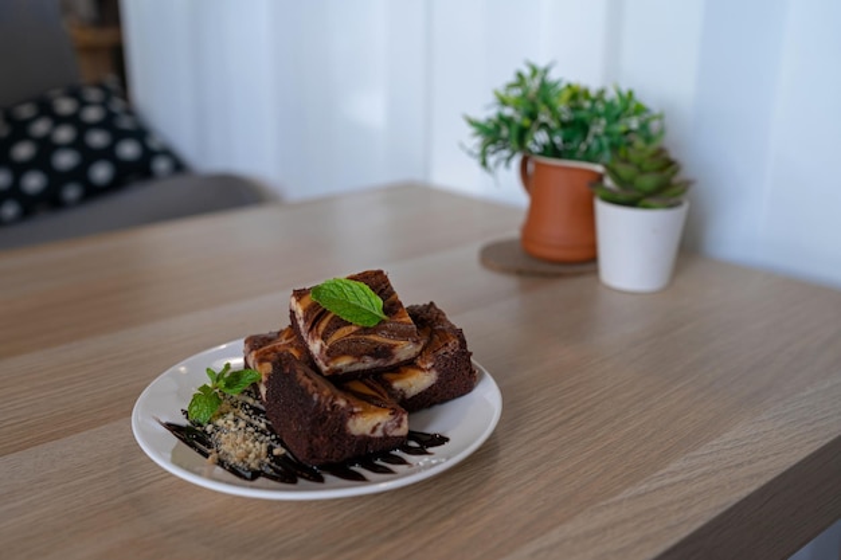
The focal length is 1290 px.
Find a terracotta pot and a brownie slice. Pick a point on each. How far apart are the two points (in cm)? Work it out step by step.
Terracotta pot: pixel (559, 208), depth ≈ 97.8 cm
Brownie slice: pixel (328, 415), depth ≈ 64.6 cm
Difference in the image plane ≈ 19.4 cm
Depth difference = 97.8 - 64.6 = 33.2 cm
Distance = sqrt(difference in the image plane^2 + depth difference^2) = sqrt(19.4^2 + 33.2^2) = 38.5 cm
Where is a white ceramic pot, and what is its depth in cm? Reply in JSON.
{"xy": [637, 245], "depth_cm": 91.5}
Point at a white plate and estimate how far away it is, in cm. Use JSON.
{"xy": [199, 472], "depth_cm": 64.0}
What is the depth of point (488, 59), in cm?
119.2
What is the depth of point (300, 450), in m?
0.656
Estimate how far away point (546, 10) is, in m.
1.118
